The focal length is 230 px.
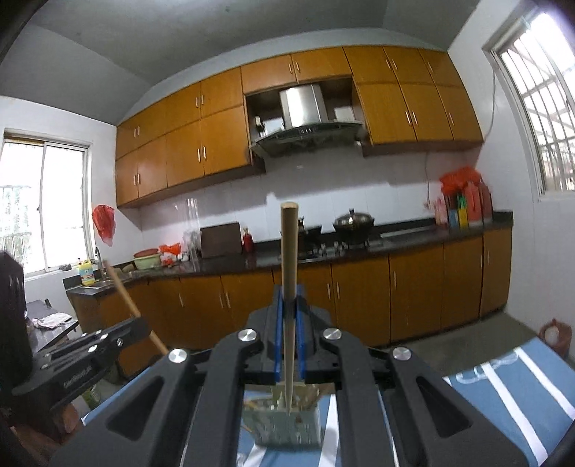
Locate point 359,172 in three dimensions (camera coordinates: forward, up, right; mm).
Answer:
(1836, 531, 622)

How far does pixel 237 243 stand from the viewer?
6.612 ft

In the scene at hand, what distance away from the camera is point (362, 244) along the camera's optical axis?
1.544 metres

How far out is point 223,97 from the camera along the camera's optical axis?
159.8 cm

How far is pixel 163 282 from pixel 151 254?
559 millimetres

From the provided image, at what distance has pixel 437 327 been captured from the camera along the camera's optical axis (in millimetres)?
1285

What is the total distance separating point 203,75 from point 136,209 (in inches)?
65.48

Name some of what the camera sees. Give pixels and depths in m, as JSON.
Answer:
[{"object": "grey-green utensil holder", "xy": [285, 423], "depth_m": 0.261}]

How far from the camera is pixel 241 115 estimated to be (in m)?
1.590

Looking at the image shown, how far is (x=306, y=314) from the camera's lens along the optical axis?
94mm

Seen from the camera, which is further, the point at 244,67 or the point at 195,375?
the point at 244,67

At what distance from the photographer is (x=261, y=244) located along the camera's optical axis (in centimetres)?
201.4

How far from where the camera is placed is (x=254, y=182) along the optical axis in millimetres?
2000

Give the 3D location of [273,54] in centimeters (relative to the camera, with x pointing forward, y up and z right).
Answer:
(150.3, 155.5, -12.8)

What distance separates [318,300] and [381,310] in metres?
0.431

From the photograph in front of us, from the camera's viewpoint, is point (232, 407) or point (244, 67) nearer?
point (232, 407)

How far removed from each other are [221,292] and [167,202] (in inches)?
51.84

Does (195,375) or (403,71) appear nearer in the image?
(195,375)
